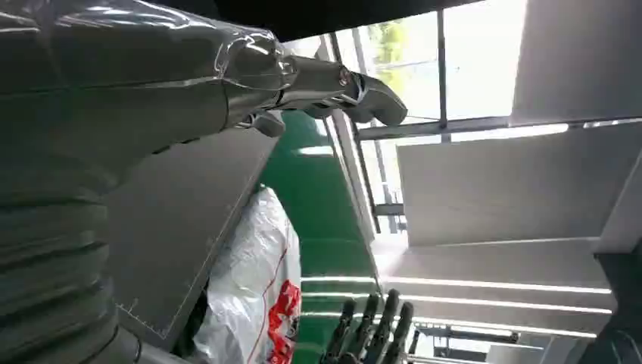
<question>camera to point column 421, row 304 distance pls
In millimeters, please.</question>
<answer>3015</answer>
